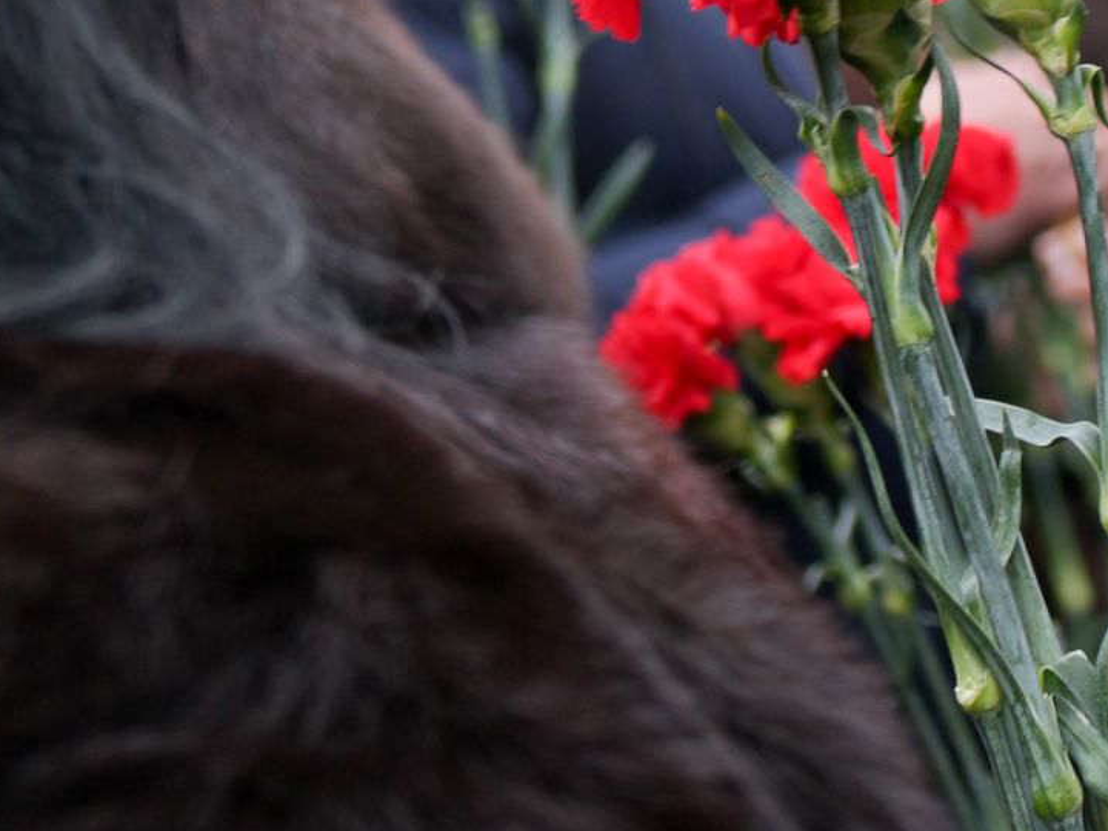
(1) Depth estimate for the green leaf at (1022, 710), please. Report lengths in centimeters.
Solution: Approximately 54.2 centimeters.
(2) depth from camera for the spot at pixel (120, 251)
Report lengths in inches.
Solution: Around 20.1 inches.
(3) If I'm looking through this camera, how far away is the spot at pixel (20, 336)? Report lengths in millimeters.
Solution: Roughly 490 millimeters from the viewpoint.
